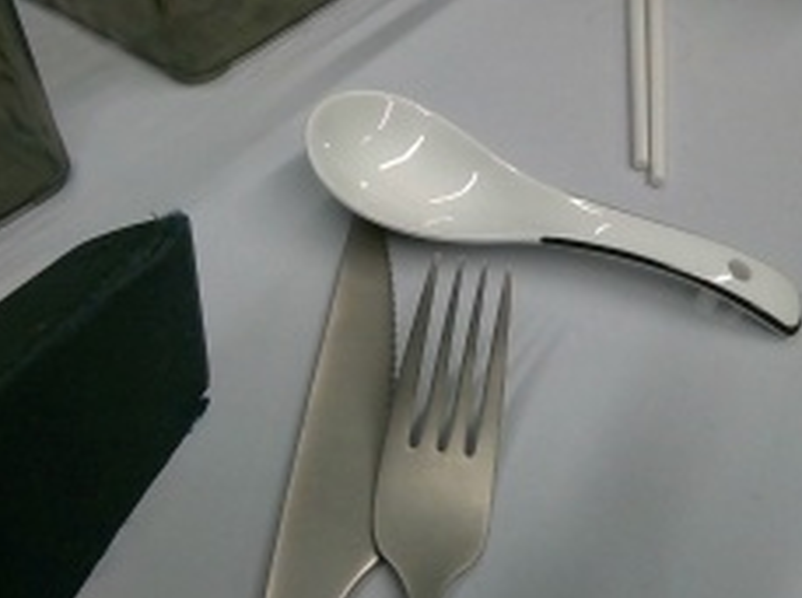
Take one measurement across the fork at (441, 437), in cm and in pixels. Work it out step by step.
Actual span ≈ 2.3 cm
Opposite edges: (389, 430), (496, 445)
Span in pixels = √((496 - 389)² + (445 - 430)²) = 108 px
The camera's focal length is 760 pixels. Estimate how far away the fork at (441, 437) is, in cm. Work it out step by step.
Distance from the camera = focal length × actual span / span in pixels = 760 × 2.3 / 108 = 16.2 cm
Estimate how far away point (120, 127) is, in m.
0.22
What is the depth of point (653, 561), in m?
0.15
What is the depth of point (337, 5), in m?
0.28
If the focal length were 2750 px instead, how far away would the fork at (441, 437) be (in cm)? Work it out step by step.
Distance from the camera = focal length × actual span / span in pixels = 2750 × 2.3 / 108 = 58.6 cm
